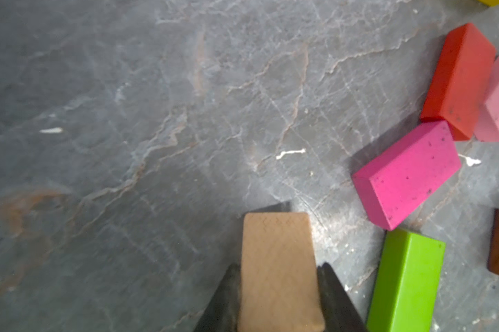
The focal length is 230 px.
So how far away from us is the magenta brick at (407,174) in this picture (millimeters)? No need to be exact. 117 mm
Longest visible extent of the magenta brick at (407,174) (millimeters)? No need to be exact. 63 mm
